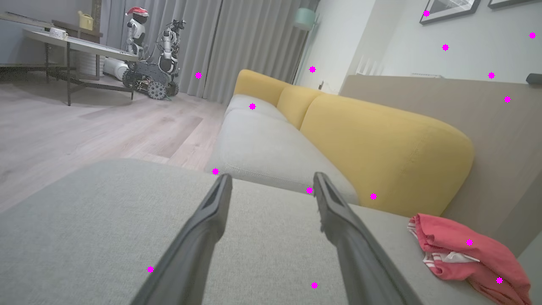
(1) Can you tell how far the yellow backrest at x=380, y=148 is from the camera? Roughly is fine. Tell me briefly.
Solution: 80 centimetres from the camera.
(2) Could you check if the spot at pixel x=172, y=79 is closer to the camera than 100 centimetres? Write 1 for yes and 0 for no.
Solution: 0
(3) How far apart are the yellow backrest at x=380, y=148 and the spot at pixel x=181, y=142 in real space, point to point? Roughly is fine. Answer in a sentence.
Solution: That's roughly 132 centimetres.
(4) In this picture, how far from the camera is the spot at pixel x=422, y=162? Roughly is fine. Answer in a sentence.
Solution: I'd say 69 centimetres.
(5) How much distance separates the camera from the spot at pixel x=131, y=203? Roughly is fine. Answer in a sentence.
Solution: I'd estimate 33 centimetres.
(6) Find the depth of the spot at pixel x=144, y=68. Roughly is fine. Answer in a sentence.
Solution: I'd estimate 249 centimetres.
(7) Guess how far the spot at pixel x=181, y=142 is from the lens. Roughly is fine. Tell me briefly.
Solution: About 154 centimetres.
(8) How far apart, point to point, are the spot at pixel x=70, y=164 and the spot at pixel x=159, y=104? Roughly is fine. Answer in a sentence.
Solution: It's about 154 centimetres.
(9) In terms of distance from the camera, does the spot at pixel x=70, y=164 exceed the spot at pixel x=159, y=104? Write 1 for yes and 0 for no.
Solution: 0
